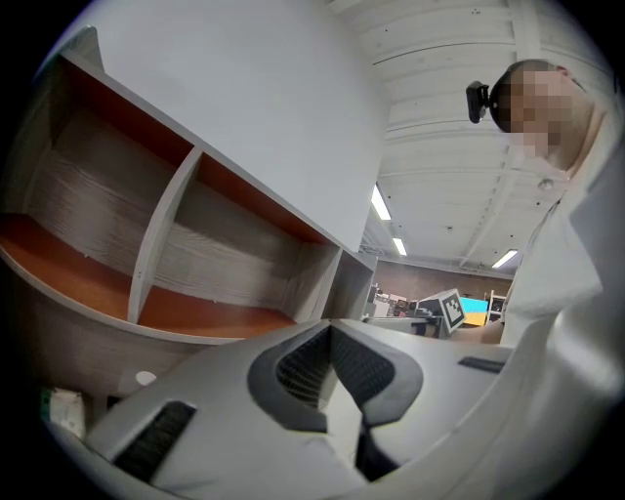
Is distance camera to the spot at pixel (x=424, y=145) smaller than 0.7 m?
A: Yes
B: No
=> B
Depth of the spot at pixel (x=415, y=243) minus depth of the spot at pixel (x=402, y=222)?
A: 0.60 m
B: 0.34 m
=> A
Work out how far the spot at pixel (x=400, y=241) is from the spot at pixel (x=415, y=243).
A: 0.69 m
B: 1.25 m
C: 2.25 m
=> A
Determine whether the spot at pixel (x=316, y=313) is located at a distance greater than 0.14 m from the camera.
A: Yes
B: No
=> A
Of the spot at pixel (x=408, y=158) and the spot at pixel (x=331, y=245), which lies nearer to the camera?
A: the spot at pixel (x=331, y=245)
B: the spot at pixel (x=408, y=158)
=> A
